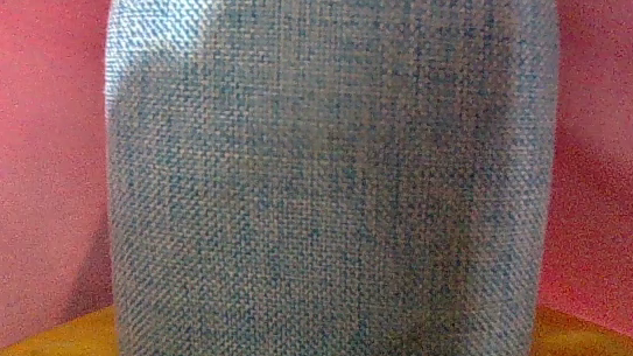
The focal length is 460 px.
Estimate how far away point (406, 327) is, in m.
0.060
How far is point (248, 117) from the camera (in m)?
0.059
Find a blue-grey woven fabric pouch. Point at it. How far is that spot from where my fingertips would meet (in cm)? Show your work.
Where the fingertips would meet: pixel (314, 318), depth ~ 9.3 cm
Blue-grey woven fabric pouch: pixel (329, 158), depth ~ 5.9 cm
Forward = object depth - fingertip depth = 5.9 - 9.3 = -3.4 cm
Right of the fingertips ~ 0.1 cm
Down from the fingertips ~ -3.4 cm
Distance = sqrt(forward**2 + right**2 + down**2) = sqrt((-3.4)**2 + 0.1**2 + (-3.4)**2) = 4.8 cm
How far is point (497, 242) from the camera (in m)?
0.059
